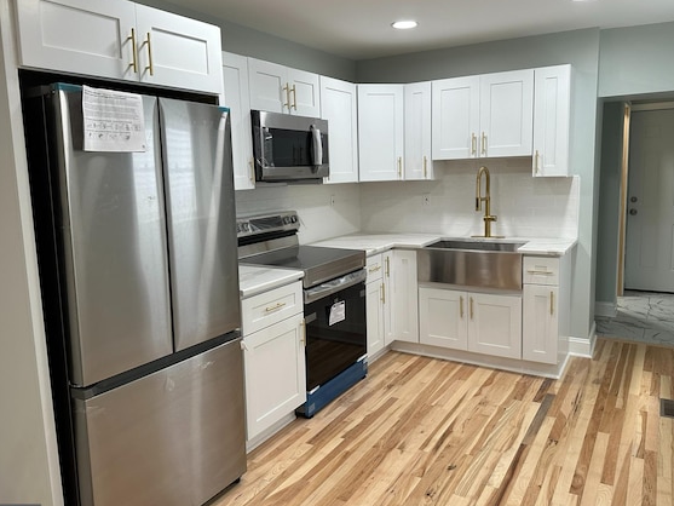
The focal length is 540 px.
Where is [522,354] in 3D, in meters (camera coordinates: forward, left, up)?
(3.73, -1.27, -0.70)

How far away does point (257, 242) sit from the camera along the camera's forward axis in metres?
3.50

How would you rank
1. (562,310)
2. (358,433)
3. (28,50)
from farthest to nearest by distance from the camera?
(562,310)
(358,433)
(28,50)

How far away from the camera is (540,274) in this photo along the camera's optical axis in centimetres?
358

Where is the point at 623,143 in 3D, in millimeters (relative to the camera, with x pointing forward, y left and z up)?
(5308, -2822, 1079)

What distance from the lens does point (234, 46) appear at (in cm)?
343

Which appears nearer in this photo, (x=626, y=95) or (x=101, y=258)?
(x=101, y=258)

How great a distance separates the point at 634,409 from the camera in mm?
3193

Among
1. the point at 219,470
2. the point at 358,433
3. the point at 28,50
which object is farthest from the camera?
the point at 358,433

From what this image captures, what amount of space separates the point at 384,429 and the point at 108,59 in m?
2.30

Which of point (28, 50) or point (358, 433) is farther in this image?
point (358, 433)

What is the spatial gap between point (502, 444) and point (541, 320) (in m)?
1.08

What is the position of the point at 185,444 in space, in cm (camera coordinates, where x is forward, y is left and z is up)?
(220, 61, -78)

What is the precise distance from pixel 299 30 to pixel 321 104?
0.52 meters

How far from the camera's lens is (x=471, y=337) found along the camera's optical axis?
3.91 metres

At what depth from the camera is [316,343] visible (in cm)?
314

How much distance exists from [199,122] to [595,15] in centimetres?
277

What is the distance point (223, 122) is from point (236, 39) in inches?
57.9

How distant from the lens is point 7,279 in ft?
5.84

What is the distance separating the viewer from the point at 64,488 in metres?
1.91

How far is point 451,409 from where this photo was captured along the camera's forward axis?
3.28m

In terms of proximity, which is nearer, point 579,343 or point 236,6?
point 236,6

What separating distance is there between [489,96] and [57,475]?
348cm
